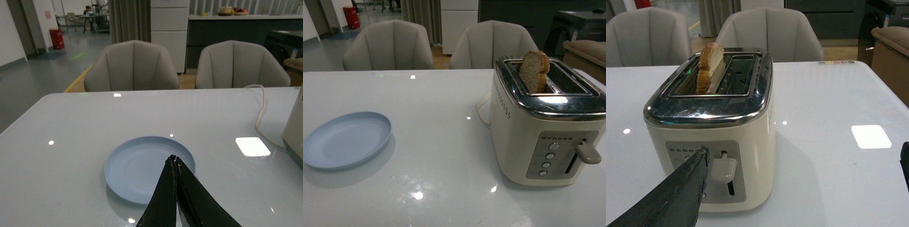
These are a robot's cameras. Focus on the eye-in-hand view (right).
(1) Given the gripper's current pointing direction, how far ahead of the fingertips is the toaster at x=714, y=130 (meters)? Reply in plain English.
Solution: Counting only the direction the gripper points, the toaster at x=714, y=130 is ahead of the jaw tips by 0.125 meters.
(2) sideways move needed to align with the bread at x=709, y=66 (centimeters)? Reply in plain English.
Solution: The horizontal offset in the image from the tool tip to the bread at x=709, y=66 is 10.3 centimeters left.
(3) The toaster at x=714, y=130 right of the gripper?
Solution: no
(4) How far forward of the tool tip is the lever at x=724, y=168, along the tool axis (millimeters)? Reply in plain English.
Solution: To be level with the lever at x=724, y=168, the gripper must still advance 105 millimeters.
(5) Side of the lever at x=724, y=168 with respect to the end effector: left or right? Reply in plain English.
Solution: With respect to the fingers, the lever at x=724, y=168 is located on the left.
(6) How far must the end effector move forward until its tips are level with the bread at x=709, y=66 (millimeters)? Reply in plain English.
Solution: Looking down the gripper's axis, the fingertips are behind the bread at x=709, y=66 by 230 millimeters.
